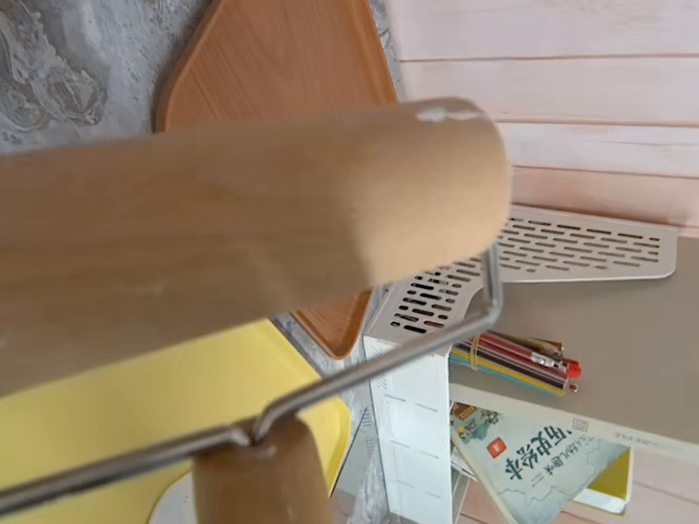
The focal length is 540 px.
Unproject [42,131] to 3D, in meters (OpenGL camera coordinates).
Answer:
(-0.122, 0.049, -0.211)

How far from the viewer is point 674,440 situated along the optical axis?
462mm

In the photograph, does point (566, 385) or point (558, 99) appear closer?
point (566, 385)

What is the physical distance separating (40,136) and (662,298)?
1.813 feet

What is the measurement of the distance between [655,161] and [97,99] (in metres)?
0.539

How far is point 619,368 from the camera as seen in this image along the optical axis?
511mm

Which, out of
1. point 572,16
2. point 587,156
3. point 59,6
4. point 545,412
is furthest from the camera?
point 587,156

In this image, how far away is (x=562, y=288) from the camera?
1.897ft

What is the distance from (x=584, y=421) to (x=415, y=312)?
18.1 cm

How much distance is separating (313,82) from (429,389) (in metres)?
0.321

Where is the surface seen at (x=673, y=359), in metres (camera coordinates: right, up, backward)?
(0.296, -0.084, -0.503)

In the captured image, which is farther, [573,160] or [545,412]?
[573,160]

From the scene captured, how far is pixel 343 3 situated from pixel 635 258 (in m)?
0.399

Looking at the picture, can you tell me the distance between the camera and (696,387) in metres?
0.483

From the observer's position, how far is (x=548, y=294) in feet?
1.897

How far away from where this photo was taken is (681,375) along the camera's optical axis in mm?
492

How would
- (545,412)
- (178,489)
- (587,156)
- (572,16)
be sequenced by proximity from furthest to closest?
(587,156)
(545,412)
(572,16)
(178,489)

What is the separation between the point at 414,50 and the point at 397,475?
1.543 ft

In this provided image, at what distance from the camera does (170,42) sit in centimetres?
26.0

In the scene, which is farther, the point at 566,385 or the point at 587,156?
the point at 587,156

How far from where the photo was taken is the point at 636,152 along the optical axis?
560 millimetres

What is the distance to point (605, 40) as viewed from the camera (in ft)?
1.573

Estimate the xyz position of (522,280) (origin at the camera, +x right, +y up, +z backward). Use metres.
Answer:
(0.182, -0.018, -0.578)
